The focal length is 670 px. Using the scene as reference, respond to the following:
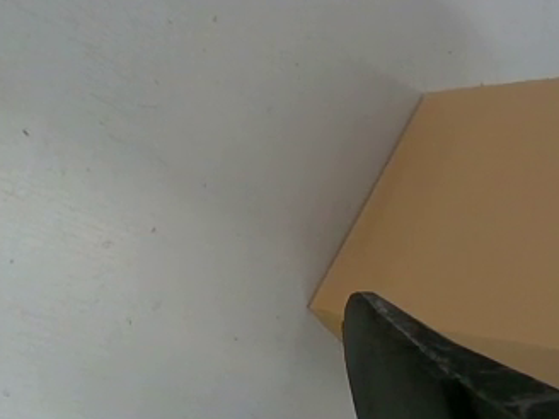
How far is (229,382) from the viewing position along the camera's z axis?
42.8 cm

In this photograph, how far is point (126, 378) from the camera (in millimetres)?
378

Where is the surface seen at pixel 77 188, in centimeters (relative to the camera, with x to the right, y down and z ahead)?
(-11.0, -1.2, 35.6)

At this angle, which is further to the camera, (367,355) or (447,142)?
(447,142)

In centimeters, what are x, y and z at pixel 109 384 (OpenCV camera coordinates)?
(-9.6, 10.0, 37.0)

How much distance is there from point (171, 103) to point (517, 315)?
225mm

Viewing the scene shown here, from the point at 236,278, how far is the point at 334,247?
9.3cm

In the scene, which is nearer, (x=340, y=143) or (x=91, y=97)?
(x=91, y=97)

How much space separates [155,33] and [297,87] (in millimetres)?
116

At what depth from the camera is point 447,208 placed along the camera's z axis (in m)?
0.454

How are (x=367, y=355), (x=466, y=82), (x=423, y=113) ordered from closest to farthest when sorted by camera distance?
(x=367, y=355) < (x=423, y=113) < (x=466, y=82)

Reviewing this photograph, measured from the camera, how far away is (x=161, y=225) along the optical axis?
0.393 meters

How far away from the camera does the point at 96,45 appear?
1.194ft

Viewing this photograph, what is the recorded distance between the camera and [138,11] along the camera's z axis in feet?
1.255

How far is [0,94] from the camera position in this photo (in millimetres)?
327

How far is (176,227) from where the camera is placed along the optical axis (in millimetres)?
401

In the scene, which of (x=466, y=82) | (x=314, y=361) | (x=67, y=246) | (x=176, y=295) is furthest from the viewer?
(x=466, y=82)

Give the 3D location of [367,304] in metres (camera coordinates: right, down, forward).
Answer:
(0.017, 0.019, 0.138)

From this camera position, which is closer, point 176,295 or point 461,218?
point 176,295

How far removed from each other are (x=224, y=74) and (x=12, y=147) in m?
0.148

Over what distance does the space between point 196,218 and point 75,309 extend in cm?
9.5

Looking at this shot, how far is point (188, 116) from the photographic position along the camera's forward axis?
0.407 metres

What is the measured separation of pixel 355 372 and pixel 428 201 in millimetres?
337
